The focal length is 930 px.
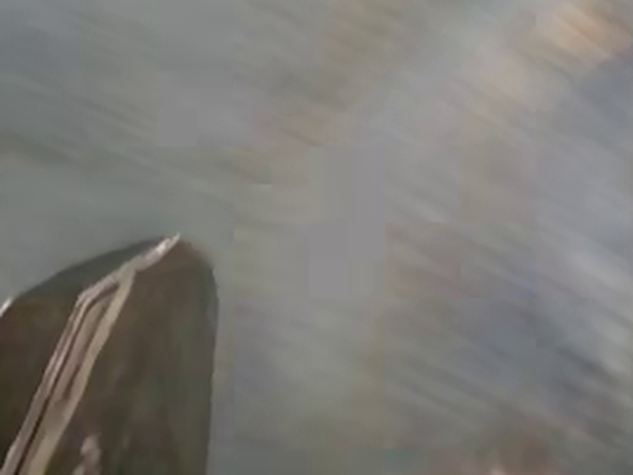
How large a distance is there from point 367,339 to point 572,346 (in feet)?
0.10

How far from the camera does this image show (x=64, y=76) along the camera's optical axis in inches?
7.29

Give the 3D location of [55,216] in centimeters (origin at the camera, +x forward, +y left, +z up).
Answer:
(17.1, 4.6, 0.4)

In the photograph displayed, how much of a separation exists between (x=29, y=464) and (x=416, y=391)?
3.37 inches

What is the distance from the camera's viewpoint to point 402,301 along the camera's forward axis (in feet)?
0.48

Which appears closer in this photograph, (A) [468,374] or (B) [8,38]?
(A) [468,374]

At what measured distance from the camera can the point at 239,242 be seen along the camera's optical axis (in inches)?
6.28

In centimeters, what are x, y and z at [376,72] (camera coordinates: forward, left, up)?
(17.1, -1.1, 3.0)

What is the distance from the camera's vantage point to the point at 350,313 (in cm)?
14.8

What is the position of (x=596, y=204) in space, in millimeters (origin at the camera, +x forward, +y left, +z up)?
(151, -46, 5)

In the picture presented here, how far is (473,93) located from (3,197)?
0.285 ft

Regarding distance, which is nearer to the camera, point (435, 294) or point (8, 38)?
point (435, 294)

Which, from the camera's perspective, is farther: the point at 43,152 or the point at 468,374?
the point at 43,152

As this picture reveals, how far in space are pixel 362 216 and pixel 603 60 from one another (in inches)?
2.01

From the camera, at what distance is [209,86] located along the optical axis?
0.18m

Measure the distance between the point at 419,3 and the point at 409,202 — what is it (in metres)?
0.04

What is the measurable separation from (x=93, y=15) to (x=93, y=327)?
0.13 metres

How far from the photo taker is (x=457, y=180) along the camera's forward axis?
0.509ft

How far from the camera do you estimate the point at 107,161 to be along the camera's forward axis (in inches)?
6.89

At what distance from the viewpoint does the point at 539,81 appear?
161mm

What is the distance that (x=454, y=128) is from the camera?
0.16 metres
